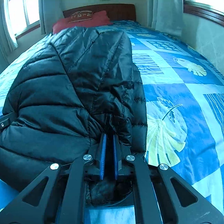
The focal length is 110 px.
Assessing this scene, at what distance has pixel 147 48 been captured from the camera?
0.379 metres

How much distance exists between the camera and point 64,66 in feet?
0.403

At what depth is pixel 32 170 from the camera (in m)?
0.076

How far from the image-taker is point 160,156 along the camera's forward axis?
13.6cm

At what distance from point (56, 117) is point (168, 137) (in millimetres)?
164

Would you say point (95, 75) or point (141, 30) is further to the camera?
point (141, 30)

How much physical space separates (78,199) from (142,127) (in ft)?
0.331

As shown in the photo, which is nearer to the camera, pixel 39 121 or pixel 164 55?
pixel 39 121

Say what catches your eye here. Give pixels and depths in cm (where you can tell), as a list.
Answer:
- wall (222,43)
- jacket (69,82): 11.8 cm

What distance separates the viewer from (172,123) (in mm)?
167

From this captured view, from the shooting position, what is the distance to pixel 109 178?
0.082 m

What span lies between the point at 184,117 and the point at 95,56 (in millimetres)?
187

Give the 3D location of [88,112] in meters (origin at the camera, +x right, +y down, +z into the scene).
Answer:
(-0.026, 0.000, 0.116)

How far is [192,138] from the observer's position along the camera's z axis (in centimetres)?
14.4

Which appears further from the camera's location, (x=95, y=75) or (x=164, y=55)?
(x=164, y=55)

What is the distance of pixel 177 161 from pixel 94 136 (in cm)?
12.8

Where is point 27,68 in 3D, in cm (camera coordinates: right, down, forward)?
(-13.8, -7.0, 12.1)

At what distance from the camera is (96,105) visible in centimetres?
11.6
